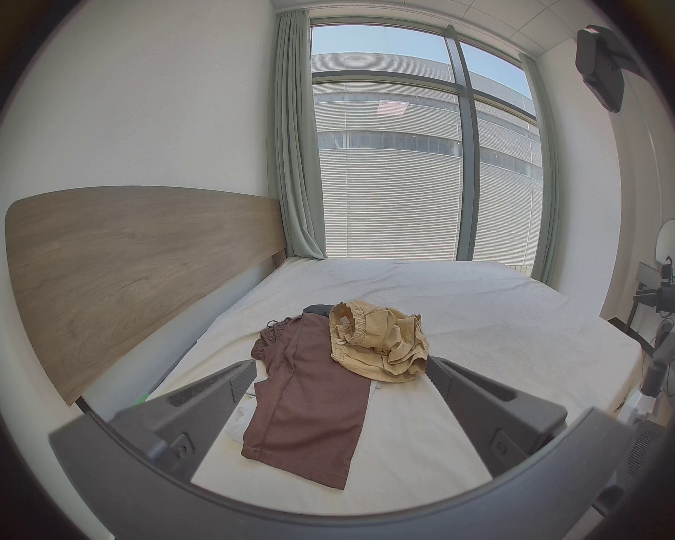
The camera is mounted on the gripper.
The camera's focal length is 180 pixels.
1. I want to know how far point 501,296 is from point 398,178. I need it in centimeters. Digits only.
116.0
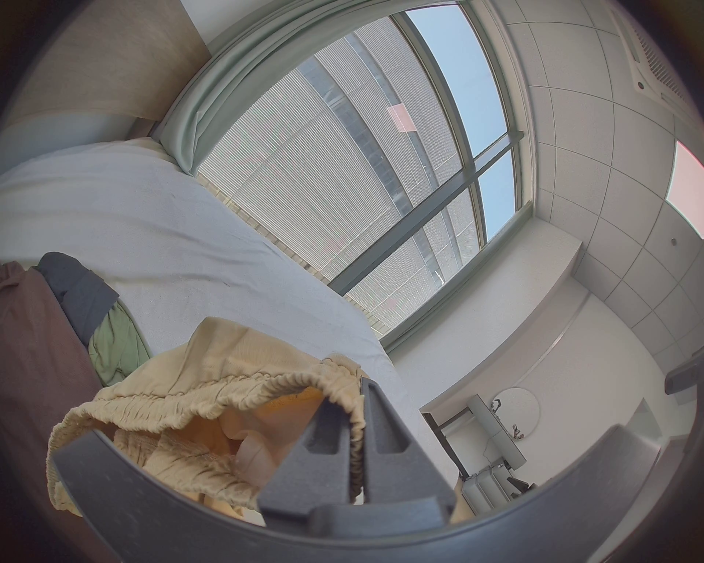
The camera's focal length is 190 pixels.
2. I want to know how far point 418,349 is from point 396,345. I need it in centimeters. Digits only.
26.0
